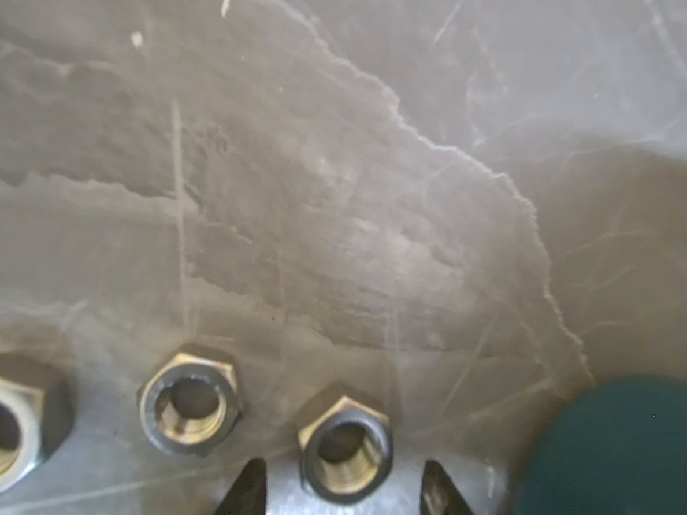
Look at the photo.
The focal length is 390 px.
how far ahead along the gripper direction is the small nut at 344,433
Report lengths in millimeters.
It's 13 millimeters.
